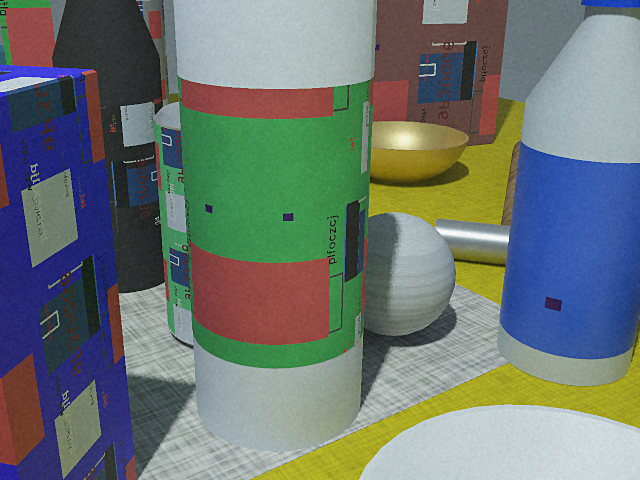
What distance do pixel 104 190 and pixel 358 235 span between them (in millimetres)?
100

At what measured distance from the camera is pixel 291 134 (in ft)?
0.810

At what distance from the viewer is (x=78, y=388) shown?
0.228 m

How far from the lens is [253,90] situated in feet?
0.791

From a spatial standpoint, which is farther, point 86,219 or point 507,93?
point 507,93

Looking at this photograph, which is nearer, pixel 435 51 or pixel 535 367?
pixel 535 367

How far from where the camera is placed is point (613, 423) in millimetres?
276

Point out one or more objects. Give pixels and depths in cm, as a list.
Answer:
- bowl (413,161): 62.1 cm

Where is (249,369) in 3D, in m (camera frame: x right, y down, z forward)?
(-0.028, 0.052, 0.282)

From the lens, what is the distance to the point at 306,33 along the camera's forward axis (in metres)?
0.236

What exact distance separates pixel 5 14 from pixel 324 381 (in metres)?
0.455

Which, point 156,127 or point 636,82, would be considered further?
point 156,127

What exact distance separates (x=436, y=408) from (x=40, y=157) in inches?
8.29

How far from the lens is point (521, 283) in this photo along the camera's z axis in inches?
13.62

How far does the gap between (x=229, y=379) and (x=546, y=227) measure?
6.28 inches

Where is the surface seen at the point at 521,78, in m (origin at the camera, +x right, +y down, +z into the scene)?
(1.598, -1.281, 5.605)

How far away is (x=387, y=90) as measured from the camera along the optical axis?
73.2cm

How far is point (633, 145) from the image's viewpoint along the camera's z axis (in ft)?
0.988
